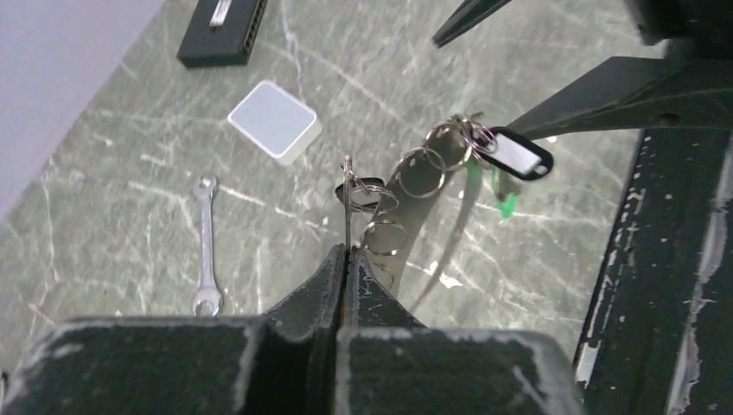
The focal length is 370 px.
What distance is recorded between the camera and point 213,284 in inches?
15.61

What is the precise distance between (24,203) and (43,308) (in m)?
0.172

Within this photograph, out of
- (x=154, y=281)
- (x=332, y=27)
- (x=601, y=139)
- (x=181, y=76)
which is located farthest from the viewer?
(x=181, y=76)

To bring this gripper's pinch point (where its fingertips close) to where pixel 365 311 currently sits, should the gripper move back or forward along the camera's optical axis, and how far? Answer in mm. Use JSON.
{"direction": "back", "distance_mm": 66}

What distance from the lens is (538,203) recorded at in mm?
350

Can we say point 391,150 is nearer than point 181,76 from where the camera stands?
Yes

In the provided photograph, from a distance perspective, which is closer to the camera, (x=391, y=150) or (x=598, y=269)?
(x=598, y=269)

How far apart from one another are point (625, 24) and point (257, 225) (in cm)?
45.5

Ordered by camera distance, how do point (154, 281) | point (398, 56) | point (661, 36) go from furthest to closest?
1. point (398, 56)
2. point (154, 281)
3. point (661, 36)

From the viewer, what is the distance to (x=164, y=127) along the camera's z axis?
504 mm

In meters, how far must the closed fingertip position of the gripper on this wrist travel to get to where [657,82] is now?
0.150

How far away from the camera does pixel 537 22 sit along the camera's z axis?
42.5 centimetres

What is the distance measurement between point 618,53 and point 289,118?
1.183ft

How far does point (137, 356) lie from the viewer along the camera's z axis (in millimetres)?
32

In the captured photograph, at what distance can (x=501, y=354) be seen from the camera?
32mm

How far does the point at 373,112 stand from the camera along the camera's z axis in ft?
1.417

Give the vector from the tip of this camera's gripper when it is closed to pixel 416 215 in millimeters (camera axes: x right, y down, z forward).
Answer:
(29, -15, 20)

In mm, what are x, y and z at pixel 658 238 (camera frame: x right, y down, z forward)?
(249, 24, 314)

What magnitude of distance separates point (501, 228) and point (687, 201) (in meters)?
0.155

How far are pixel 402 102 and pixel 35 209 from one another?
1.697 ft

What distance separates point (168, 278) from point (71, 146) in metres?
0.293

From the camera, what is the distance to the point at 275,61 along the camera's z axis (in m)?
0.501

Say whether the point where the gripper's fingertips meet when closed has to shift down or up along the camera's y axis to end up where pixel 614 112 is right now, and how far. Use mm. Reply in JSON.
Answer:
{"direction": "up", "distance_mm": 62}

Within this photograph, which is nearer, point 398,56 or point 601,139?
point 601,139

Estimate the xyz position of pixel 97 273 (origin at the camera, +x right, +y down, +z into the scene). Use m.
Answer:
(-0.321, 0.076, 0.442)

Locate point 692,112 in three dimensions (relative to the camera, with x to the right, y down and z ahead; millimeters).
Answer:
(134, -40, 150)

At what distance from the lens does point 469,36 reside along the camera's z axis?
43.9 cm
